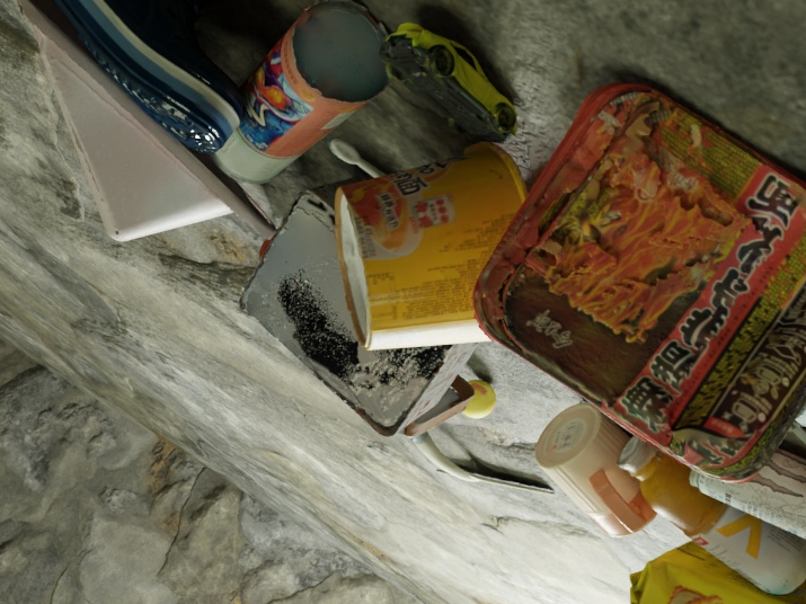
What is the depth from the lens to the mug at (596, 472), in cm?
96.2
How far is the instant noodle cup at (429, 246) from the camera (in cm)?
68.3
